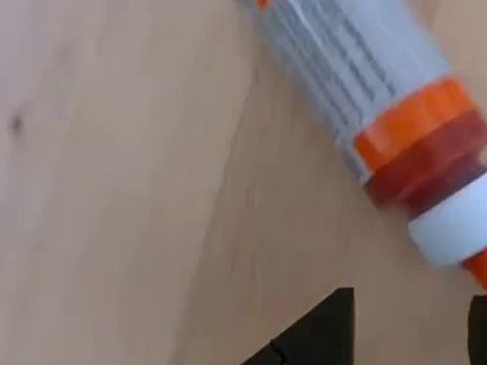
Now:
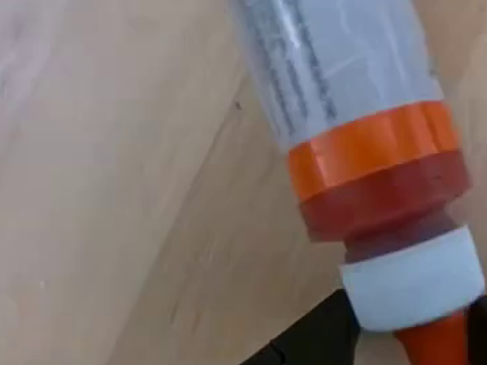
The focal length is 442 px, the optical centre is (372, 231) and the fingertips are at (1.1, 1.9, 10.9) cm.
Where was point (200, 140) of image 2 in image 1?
[228, 125]
